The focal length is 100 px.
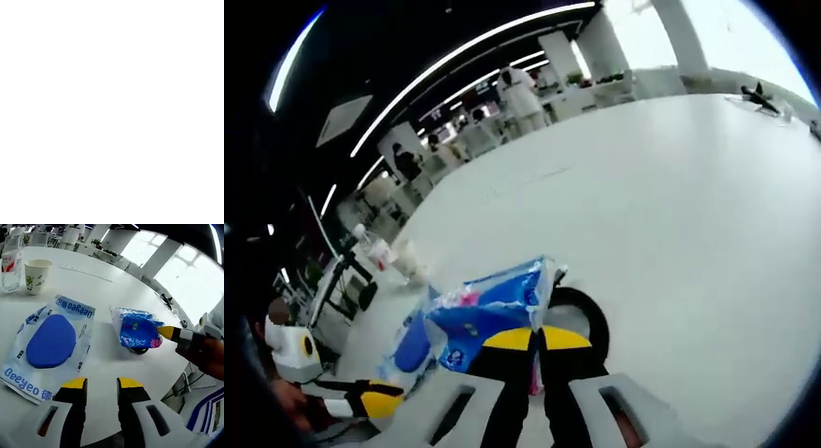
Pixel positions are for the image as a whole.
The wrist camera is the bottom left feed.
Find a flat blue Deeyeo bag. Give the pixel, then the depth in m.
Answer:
[53,343], 0.140 m

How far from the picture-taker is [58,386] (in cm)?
11.1

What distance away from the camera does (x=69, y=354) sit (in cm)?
14.8

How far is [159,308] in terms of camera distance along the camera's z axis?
2.540 ft

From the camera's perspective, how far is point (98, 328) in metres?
0.231

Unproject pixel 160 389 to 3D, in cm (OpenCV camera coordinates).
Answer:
(14.6, 15.5, 23.2)

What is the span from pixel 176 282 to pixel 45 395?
9.635ft

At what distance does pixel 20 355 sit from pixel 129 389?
0.509ft

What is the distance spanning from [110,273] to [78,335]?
23.47 inches

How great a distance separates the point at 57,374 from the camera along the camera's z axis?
12.2cm

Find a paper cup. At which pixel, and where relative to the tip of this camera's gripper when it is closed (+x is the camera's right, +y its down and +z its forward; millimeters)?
(38, 275), offset (-140, -181, 13)

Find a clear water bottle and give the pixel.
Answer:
(10, 263)

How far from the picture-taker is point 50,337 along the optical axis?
14.3 centimetres

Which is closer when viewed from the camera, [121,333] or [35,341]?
[35,341]

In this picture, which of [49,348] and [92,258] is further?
[92,258]

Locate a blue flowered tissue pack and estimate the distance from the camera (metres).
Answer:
(136, 327), 0.216 metres

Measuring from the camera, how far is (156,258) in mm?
2139

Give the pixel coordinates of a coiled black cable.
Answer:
[140,350]

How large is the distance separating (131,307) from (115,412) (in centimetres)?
38.3

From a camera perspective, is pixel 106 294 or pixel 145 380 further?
pixel 106 294

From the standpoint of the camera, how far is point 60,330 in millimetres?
160

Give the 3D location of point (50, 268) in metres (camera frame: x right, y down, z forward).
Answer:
(-0.247, -0.288, 0.280)
